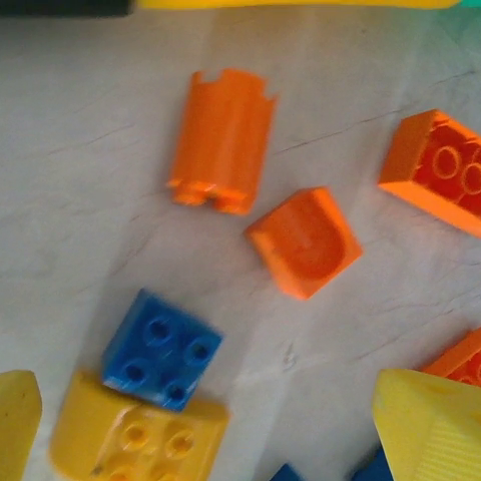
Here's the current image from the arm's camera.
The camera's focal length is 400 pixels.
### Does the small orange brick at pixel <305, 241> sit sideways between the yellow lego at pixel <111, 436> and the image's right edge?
yes

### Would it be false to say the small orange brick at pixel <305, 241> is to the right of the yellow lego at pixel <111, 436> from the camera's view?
no

